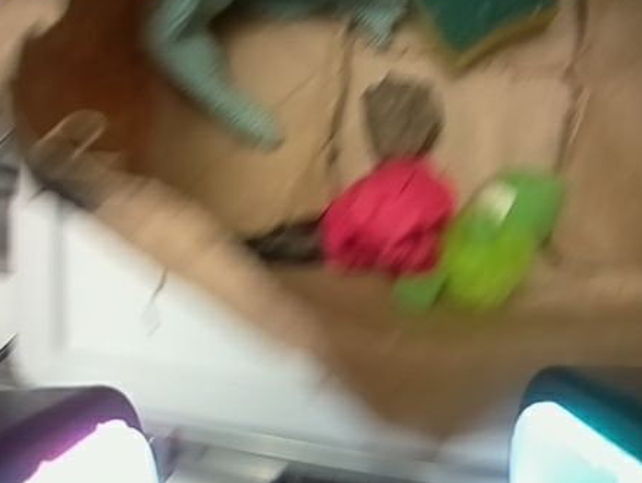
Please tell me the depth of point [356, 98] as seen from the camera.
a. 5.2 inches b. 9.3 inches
b

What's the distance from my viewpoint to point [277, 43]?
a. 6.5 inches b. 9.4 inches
b

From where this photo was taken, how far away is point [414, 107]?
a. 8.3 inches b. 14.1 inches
a

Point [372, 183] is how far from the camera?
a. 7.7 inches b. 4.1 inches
a

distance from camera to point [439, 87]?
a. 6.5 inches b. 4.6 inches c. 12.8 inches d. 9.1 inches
d

